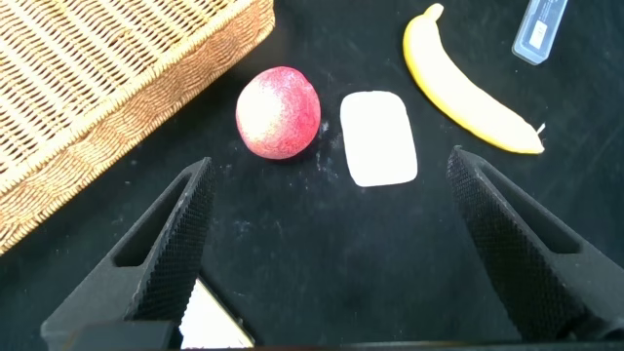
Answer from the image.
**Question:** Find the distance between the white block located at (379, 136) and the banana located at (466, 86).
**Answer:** Looks like 94 mm.

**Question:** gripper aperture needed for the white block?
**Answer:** My estimate is 64 mm.

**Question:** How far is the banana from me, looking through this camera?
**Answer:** About 289 mm.

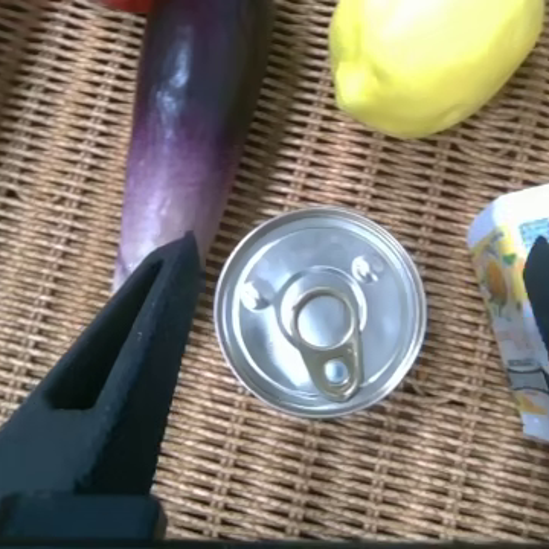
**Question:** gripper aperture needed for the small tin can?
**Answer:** My estimate is 64 mm.

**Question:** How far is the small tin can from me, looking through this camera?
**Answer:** About 151 mm.

